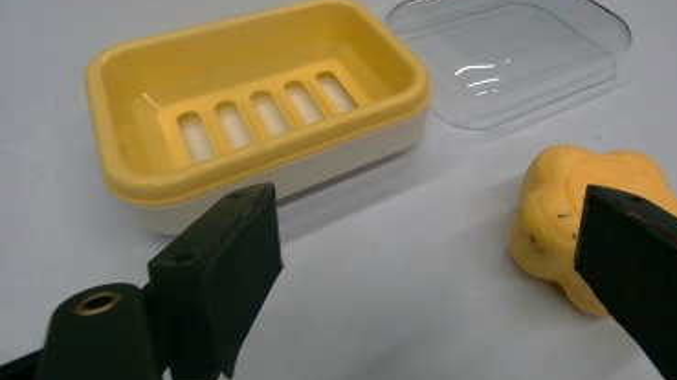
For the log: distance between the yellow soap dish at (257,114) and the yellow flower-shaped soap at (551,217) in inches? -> Approx. 5.4 in
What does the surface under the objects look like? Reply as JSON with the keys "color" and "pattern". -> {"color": "pale grey-white", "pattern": "plain"}
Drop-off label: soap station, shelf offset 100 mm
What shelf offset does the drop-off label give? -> 100 mm
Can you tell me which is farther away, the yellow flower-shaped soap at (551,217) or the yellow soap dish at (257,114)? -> The yellow soap dish
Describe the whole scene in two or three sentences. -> A yellow and white soap dish with slots in its base sits on a plain pale surface, with a clear plastic cover lying behind it. A yellow flower-shaped piece that looks like soap rests on the right. Dark gripper fingers reach into the view from the lower left and right.
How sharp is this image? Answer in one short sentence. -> The image is slightly soft and grainy, but the main objects are still clear.
